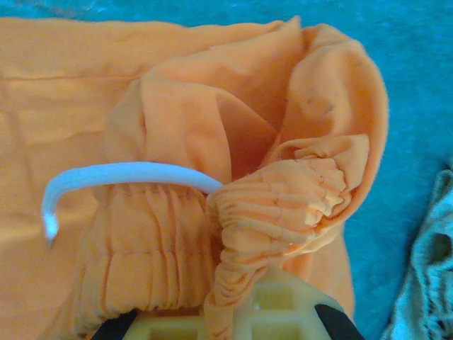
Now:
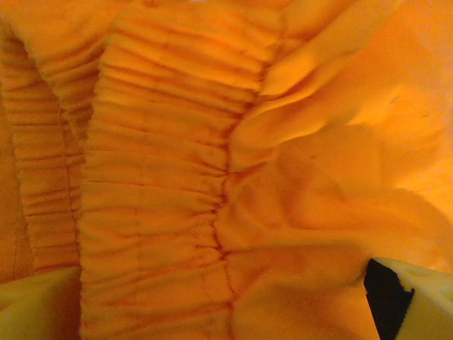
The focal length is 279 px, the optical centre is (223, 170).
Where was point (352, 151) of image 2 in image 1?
out of view
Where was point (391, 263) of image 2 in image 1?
on the gripper
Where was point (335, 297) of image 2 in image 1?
out of view
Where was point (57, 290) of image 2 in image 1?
on the gripper
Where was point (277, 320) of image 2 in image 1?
out of view
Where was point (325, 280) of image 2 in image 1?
out of view
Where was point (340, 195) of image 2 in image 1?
out of view
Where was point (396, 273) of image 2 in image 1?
on the gripper
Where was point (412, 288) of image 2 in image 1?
on the gripper
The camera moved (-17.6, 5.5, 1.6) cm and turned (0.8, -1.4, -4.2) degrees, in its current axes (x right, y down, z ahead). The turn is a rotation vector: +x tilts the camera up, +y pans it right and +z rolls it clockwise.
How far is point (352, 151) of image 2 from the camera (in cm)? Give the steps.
Same point in image 1: out of view, so can't triangulate
Depth ≈ 10.8 cm
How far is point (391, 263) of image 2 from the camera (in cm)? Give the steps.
Same point in image 1: it moves with the camera, so can't triangulate
Depth ≈ 8.3 cm
